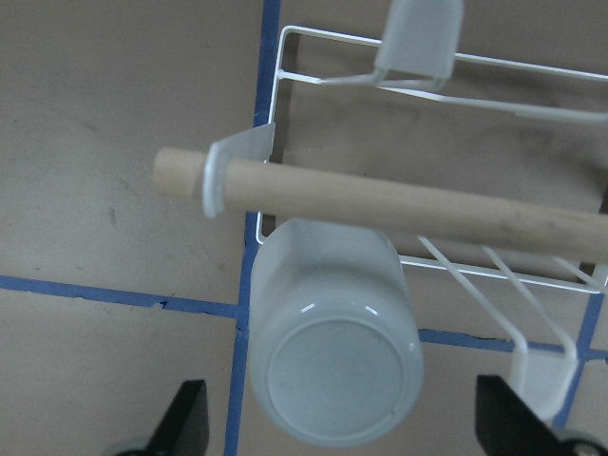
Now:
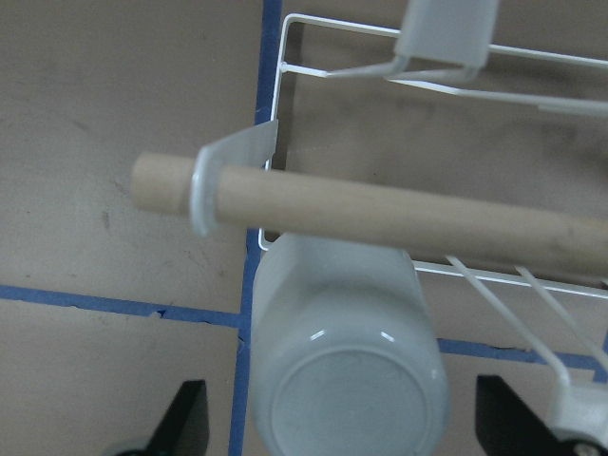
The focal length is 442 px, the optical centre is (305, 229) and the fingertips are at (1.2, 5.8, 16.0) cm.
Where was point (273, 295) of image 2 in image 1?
[269, 278]
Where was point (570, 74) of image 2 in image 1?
[546, 83]
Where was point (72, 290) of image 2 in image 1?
[79, 282]
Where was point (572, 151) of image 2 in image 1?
[548, 154]
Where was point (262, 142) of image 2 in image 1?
[261, 143]
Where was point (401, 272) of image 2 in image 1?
[384, 257]
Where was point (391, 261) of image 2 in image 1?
[375, 247]
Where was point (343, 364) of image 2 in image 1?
[331, 332]
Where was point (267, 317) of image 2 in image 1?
[263, 296]
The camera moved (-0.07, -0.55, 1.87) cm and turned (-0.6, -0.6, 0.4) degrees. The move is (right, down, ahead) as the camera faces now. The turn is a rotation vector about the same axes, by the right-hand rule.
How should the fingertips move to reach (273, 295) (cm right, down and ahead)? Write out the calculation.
Same point in image 1: (269, 278)
Lens distortion: small
With the camera's turn undone = (269, 278) rotated by (0.6, 0.6, -0.4) degrees = (274, 274)
Parallax in y = 274 − 295 = -21 px
Pixels from centre = 274 − 229 = 45 px
Depth = (focal length × move down − pixels from centre × move ahead) ÷ parallax = (442 × (-0.55) − 45 × 1.87) ÷ (-21) = (-243.1 − 84.15) ÷ (-21) = -327.25 ÷ (-21) = 15.6 cm
Right of the camera = (x − centre x) × depth ÷ focal length = (273 − 305) × 15.6 ÷ 442 = -1.1 cm
Down from the camera = (y − centre y) × depth ÷ focal length = (295 − 229) × 15.6 ÷ 442 = 2.3 cm
Offset = (right, down, depth) − fingertips = (-1.1, 2.3, 15.6) − (1.2, 5.8, 16.0) = (-2.3, -3.5, -0.4) cm
Between the fingers? no
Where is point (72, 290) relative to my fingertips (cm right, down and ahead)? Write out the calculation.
Same point in image 1: (79, 282)
Lens distortion: small
With the camera's turn undone = (79, 282) rotated by (0.6, 0.6, -0.4) degrees = (85, 279)
Parallax in x = 85 − 72 = 13 px
Pixels from centre = 85 − 305 = -220 px
Depth = (focal length × move right − pixels from centre × move ahead) ÷ parallax = (442 × (-0.07) − (-220) × 1.87) ÷ 13 = (-30.94 − (-411.4)) ÷ 13 = 380.46 ÷ 13 = 29.3 cm
Right of the camera = (x − centre x) × depth ÷ focal length = (72 − 305) × 29.3 ÷ 442 = -15.4 cm
Down from the camera = (y − centre y) × depth ÷ focal length = (290 − 229) × 29.3 ÷ 442 = 4.0 cm
Offset = (right, down, depth) − fingertips = (-15.4, 4.0, 29.3) − (1.2, 5.8, 16.0) = (-16.6, -1.8, 13.3) cm
Between the fingers? no
